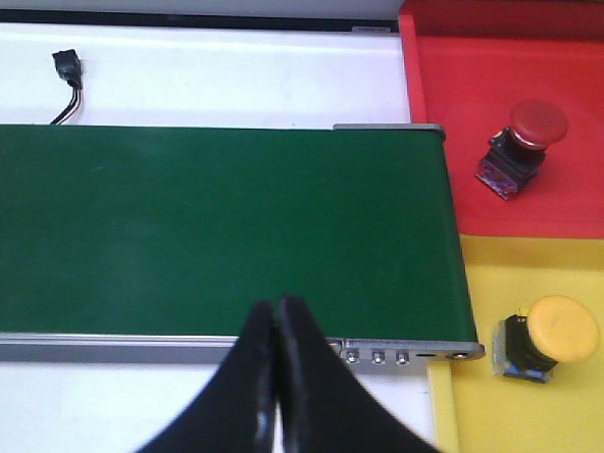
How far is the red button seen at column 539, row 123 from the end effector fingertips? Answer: 12.0 inches
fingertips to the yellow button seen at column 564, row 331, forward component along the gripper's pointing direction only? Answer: 5.4 inches
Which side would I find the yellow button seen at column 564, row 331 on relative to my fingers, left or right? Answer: right
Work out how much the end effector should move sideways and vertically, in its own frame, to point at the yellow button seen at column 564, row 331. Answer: 6.1 inches right, 3.6 inches down
